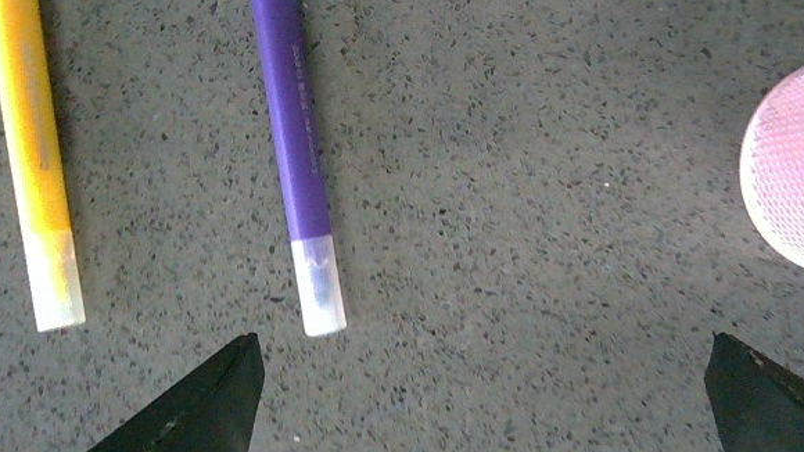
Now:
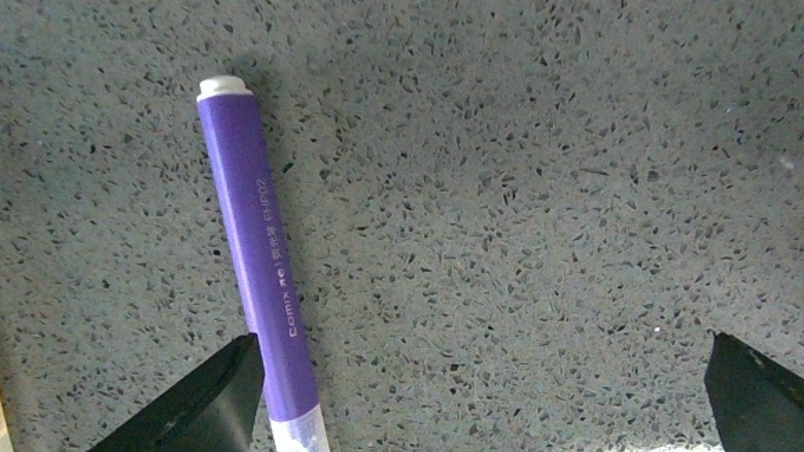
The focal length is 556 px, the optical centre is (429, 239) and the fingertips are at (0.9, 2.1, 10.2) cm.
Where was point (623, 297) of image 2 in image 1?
[579, 157]
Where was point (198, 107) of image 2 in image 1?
out of view
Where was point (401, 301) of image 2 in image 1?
[401, 155]
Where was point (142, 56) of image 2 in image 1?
out of view
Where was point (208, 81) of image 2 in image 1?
out of view
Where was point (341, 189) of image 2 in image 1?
[357, 64]
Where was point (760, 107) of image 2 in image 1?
[685, 8]
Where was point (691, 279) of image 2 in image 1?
[633, 144]
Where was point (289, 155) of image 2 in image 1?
[316, 36]
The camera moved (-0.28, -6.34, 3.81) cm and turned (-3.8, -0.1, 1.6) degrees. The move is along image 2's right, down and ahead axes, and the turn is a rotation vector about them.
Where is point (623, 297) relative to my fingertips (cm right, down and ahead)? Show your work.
Match in image 1: (579, 157)
Lens distortion: small
With the camera's turn undone = (579, 157) rotated by (3.8, 0.1, -1.6) degrees = (579, 115)
Disparity in y = 115 − 297 = -182 px
Pixels from centre = 115 − 239 = -124 px
Depth = (focal length × move down − pixels from centre × move ahead) / disparity = (556 × (-6.34) − (-124) × 3.81) / (-182) = (-3525.04 − (-472.44)) / (-182) = -3052.6 / (-182) = 16.8 cm
Right of the camera = (x − centre x) × depth / focal length = (623 − 429) × 16.8 / 556 = 5.9 cm
Down from the camera = (y − centre y) × depth / focal length = (297 − 239) × 16.8 / 556 = 1.8 cm
Offset = (right, down, depth) − fingertips = (5.9, 1.8, 16.8) − (0.9, 2.1, 10.2) = (5.0, -0.3, 6.6) cm
Would the fingertips close on that exact spot? no
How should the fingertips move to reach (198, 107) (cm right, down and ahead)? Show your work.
Match in image 1: out of view, so can't triangulate
Depth ≈ 15.0 cm
Right of the camera = (x − centre x) × depth / focal length = (198 − 429) × 15.0 / 556 = -6.2 cm
Down from the camera = (y − centre y) × depth / focal length = (107 − 239) × 15.0 / 556 = -3.6 cm
Offset = (right, down, depth) − fingertips = (-6.2, -3.6, 15.0) − (0.9, 2.1, 10.2) = (-7.1, -5.7, 4.8) cm
Would the fingertips close on that exact spot? no
